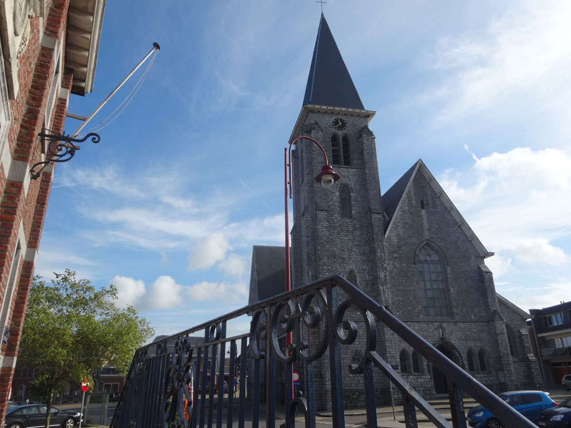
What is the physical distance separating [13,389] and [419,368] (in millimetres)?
55372

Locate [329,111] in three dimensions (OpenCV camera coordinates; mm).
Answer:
(3143, -7347, 28891)

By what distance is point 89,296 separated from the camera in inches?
874

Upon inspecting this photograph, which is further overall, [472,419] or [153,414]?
[472,419]

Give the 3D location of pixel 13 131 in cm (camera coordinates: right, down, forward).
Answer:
(-314, -95, 464)

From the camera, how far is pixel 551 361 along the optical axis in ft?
133

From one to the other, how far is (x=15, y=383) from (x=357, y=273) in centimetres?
5238

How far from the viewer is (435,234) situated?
26609 millimetres

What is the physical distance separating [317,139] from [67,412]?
69.7 ft

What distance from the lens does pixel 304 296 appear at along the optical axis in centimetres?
211

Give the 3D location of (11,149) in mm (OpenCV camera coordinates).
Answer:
(-3273, -776, 4805)

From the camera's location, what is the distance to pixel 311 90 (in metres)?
30.6

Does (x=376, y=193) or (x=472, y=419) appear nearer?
(x=472, y=419)

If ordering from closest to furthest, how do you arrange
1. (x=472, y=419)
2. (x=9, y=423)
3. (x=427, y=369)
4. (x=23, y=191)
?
(x=23, y=191)
(x=472, y=419)
(x=9, y=423)
(x=427, y=369)

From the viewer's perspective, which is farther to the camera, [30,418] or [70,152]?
[30,418]

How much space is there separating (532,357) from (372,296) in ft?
34.8

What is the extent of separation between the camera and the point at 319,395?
21.0 m

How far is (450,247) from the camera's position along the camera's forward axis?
26.5 metres

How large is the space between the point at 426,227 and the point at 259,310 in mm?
25914

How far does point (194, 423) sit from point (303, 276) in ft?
75.6

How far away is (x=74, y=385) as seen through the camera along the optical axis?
54062 millimetres

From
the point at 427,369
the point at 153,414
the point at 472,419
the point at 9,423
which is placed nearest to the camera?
the point at 153,414

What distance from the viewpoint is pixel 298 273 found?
26.1 meters
